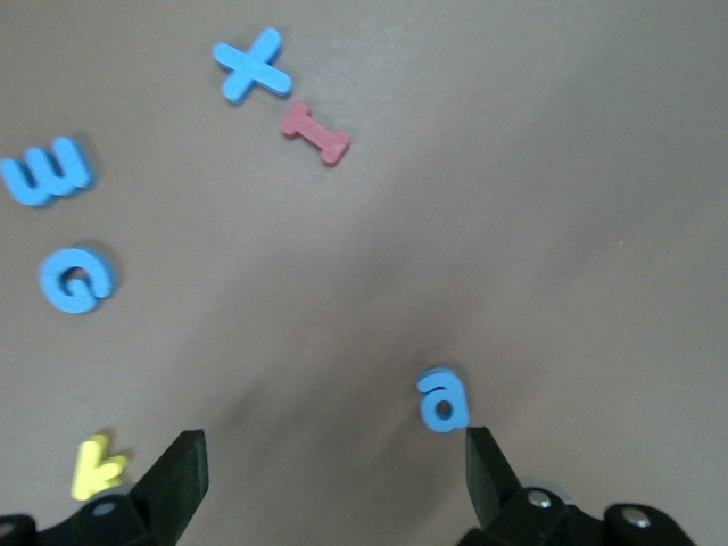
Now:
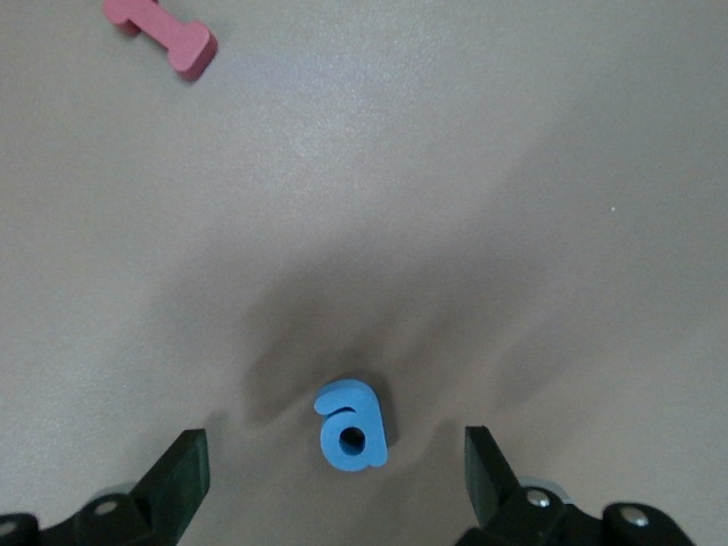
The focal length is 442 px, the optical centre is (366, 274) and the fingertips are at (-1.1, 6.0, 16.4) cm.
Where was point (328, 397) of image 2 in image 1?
[427, 380]
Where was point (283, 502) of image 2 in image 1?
[388, 455]
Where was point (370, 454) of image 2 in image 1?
[456, 420]
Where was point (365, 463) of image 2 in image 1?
[452, 426]
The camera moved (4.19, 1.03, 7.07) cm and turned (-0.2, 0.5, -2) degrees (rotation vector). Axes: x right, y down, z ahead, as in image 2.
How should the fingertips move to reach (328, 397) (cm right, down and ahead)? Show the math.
Same point in image 1: (427, 380)
Lens distortion: small
Corrected for the turn = (427, 380) rotated by (0.2, -0.5, 2) degrees = (419, 380)
Shift in x = 419 - 328 = 91 px
Pixels from centre = 419 - 366 = 53 px
Depth = (focal length · move right - pixels from centre · move ahead) / shift = (442 · 4.19 - 53 · 7.07) / 91 = (1851.98 - 374.71) / 91 = 1477.27 / 91 = 16.2 cm
Right of the camera = (x - centre x) · depth / focal length = (328 - 366) · 16.2 / 442 = -1.4 cm
Down from the camera = (y - centre y) · depth / focal length = (397 - 274) · 16.2 / 442 = 4.5 cm
From the fingertips = (right, down, depth) - fingertips = (-1.4, 4.5, 16.2) - (-1.1, 6.0, 16.4) = (-0.3, -1.5, -0.2) cm
Would the fingertips close on that exact spot? maybe
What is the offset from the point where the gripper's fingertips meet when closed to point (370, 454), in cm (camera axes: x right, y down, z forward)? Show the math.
Same point in image 1: (456, 420)
Lens distortion: small
Corrected for the turn = (456, 420) rotated by (0.2, -0.5, 2) degrees = (447, 421)
Shift in x = 447 - 370 = 77 px
Pixels from centre = 447 - 366 = 81 px
Depth = (focal length · move right - pixels from centre · move ahead) / shift = (442 · 4.19 - 81 · 7.07) / 77 = (1851.98 - 572.67) / 77 = 1279.31 / 77 = 16.6 cm
Right of the camera = (x - centre x) · depth / focal length = (370 - 366) · 16.6 / 442 = 0.2 cm
Down from the camera = (y - centre y) · depth / focal length = (454 - 274) · 16.6 / 442 = 6.8 cm
From the fingertips = (right, down, depth) - fingertips = (0.2, 6.8, 16.6) - (-1.1, 6.0, 16.4) = (1.3, 0.8, 0.2) cm
Would the fingertips close on that exact spot? yes
